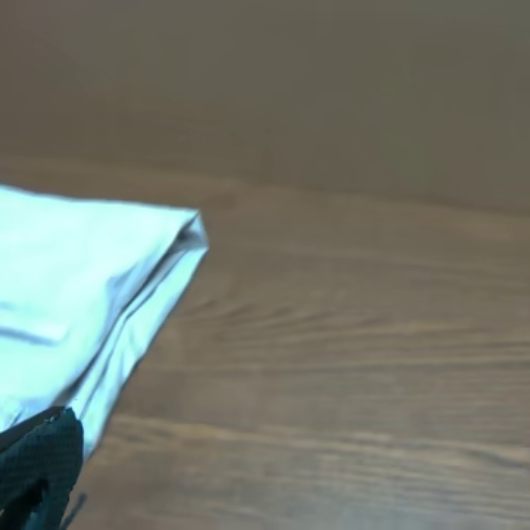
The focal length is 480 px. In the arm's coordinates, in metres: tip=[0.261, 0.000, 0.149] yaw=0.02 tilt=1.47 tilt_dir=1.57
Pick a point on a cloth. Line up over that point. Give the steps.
Cloth: at (11, 286)
Going straight down, the gripper lands: below the image
Gap right in the image ≈ -0.173 m
Gap up in the image ≈ 0.184 m
Image right, in the arm's axes = (cos(yaw), sin(yaw)) = (cos(0.02), sin(0.02)) = (1.000, 0.020)
Image up, in the arm's axes = (-sin(yaw), cos(yaw)) = (-0.020, 1.000)
Move = gap right · image right + gap up · image up = -0.173 · (1.000, 0.020) + 0.184 · (-0.020, 1.000) = (-0.177, 0.181) m
New position = tip + move = (0.261, 0.000) + (-0.177, 0.181) = (0.084, 0.181) m
Distance to move = √((-0.177)² + 0.181²) = 0.253 m
Lined up before the move (within 0.02 m)? 0.253 ≥ 0.02, so no
